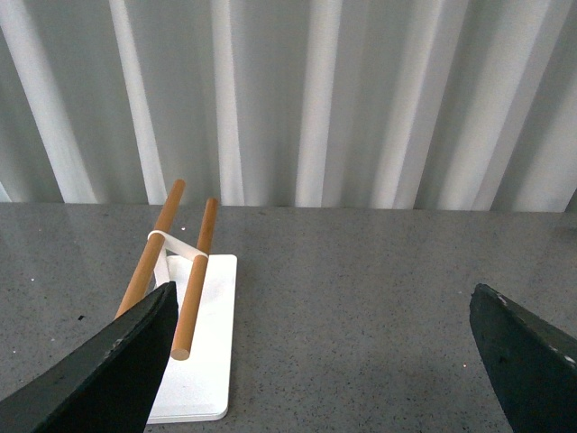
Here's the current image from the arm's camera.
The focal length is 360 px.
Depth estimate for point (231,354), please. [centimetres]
About 40.9 cm from the camera.
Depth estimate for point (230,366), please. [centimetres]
About 39.4 cm from the camera.
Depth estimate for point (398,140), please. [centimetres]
About 64.4 cm from the camera.
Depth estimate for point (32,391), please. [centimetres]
About 6.1 cm from the camera.
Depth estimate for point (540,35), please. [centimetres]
About 54.1 cm from the camera.
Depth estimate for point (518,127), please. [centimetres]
About 64.0 cm from the camera.
